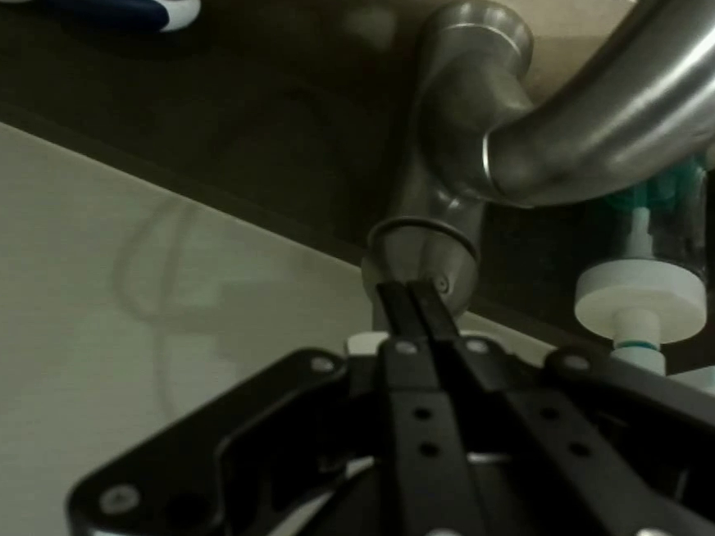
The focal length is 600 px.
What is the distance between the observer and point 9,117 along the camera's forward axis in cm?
34.0

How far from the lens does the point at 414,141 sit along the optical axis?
0.920 ft

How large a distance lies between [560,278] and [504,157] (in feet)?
0.745

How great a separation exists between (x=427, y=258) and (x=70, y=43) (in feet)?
0.882

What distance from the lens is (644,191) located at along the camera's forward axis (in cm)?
35.3

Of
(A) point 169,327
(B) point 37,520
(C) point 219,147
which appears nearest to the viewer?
(B) point 37,520

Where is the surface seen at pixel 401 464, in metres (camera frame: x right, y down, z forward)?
(0.006, 0.028, 0.086)

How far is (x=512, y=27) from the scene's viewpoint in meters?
0.318

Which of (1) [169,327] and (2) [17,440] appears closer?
(2) [17,440]

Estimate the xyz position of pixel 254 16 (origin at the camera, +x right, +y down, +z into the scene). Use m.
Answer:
(-0.063, -0.152, 0.360)

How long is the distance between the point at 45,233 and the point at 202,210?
0.295 feet

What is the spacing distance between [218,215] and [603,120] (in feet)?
0.863

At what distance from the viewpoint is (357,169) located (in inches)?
15.09

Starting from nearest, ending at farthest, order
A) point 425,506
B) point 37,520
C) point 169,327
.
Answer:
point 425,506, point 37,520, point 169,327

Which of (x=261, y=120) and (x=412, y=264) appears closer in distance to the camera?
(x=412, y=264)

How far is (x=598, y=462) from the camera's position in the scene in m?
0.089

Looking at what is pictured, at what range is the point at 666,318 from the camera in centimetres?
31.0

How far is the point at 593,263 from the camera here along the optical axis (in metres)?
0.328

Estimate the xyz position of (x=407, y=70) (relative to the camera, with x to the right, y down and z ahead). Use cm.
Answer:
(3.0, -11.9, 36.7)

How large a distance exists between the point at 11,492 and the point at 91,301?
4.05 inches

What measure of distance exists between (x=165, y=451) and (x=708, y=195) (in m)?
0.371

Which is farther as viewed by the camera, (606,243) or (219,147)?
(219,147)

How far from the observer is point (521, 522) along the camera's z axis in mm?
86
